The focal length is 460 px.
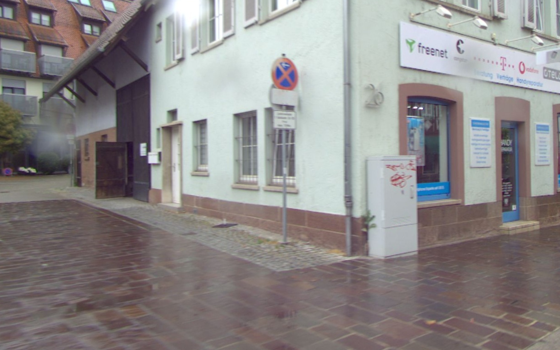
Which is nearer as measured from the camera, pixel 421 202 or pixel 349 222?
pixel 349 222

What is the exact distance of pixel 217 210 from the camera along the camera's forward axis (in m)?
10.7

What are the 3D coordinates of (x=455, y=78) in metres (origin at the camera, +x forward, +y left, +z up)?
(8.12, -3.16, 1.67)

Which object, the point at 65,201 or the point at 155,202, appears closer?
the point at 155,202

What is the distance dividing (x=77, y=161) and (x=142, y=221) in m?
14.8

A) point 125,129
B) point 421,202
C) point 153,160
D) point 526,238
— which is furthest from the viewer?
point 125,129

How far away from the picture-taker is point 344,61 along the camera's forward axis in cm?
696

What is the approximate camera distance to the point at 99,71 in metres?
17.2

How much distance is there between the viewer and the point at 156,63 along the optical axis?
13758 millimetres

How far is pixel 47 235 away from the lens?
29.0 ft

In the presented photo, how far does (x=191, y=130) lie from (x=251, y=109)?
2966 millimetres

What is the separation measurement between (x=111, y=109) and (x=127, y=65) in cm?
257

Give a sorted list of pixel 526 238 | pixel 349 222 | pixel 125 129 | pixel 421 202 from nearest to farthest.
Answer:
1. pixel 349 222
2. pixel 421 202
3. pixel 526 238
4. pixel 125 129

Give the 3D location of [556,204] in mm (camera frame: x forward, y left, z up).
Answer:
(10308, -6267, -629)

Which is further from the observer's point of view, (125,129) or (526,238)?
(125,129)

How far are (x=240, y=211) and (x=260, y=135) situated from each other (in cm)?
175

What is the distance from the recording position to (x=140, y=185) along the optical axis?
1524cm

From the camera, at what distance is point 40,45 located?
32161 mm

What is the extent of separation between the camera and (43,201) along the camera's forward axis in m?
15.3

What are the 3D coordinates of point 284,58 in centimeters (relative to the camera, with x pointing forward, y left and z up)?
(772, -8, 192)

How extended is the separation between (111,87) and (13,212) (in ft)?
22.8

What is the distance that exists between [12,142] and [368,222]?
1088 inches

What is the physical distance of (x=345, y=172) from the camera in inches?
278
